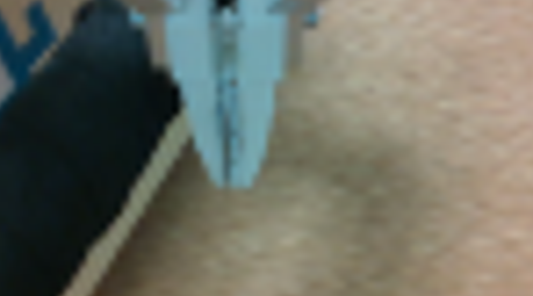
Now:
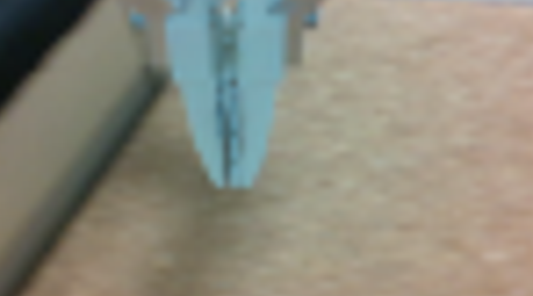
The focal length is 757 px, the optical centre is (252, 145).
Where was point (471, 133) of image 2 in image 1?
[357, 84]
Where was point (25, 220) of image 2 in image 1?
out of view
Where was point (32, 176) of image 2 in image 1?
out of view
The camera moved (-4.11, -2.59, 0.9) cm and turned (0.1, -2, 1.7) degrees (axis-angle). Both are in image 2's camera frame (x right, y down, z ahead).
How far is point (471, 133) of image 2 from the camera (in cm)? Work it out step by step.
Same point in image 1: (357, 84)
Lens distortion: small
With the camera's turn undone = (357, 84) rotated by (-0.1, 2, -1.7) degrees = (382, 82)
Shift in x = 382 - 471 = -89 px
Pixels from centre = 382 - 252 = 130 px
Depth = (focal length × move right - pixels from centre × move ahead) / shift = (757 × (-4.11) - 130 × 0.9) / (-89) = (-3111.27 - 117) / (-89) = -3228.27 / (-89) = 36.3 cm
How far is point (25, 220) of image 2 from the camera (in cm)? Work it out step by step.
Same point in image 1: out of view, so can't triangulate
Depth ≈ 37.6 cm
